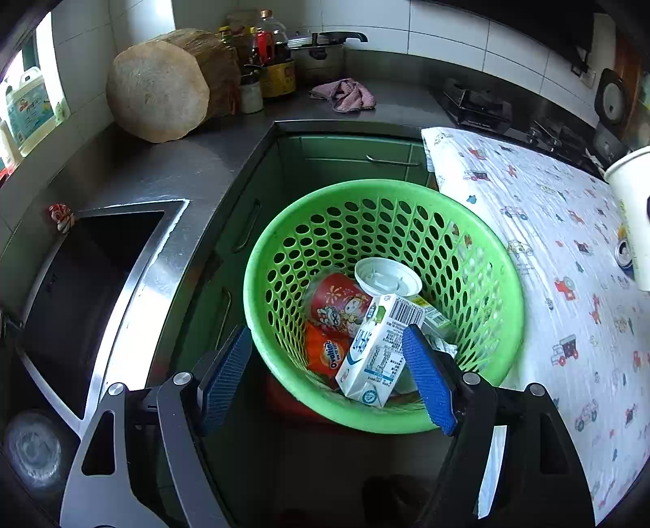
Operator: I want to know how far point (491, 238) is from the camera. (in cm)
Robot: around 23.0 centimetres
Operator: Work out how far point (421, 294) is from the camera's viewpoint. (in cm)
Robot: around 36.8 centimetres
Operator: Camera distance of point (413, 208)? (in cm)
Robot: around 29.2 centimetres
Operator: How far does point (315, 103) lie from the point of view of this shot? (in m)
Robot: around 0.553 metres
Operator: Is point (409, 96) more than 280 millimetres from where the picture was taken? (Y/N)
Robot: Y
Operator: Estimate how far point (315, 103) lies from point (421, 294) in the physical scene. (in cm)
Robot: around 52.5 centimetres
